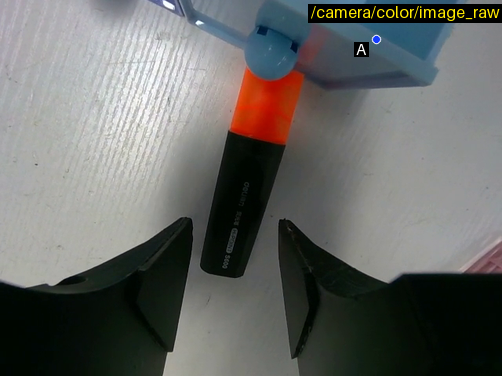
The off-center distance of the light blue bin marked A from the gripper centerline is 3.7 centimetres to the right.
